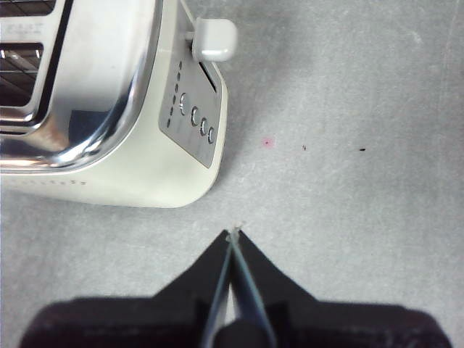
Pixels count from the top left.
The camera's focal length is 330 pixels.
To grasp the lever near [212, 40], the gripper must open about 2.9 centimeters.
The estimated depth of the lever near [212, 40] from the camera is 21.1 centimeters.
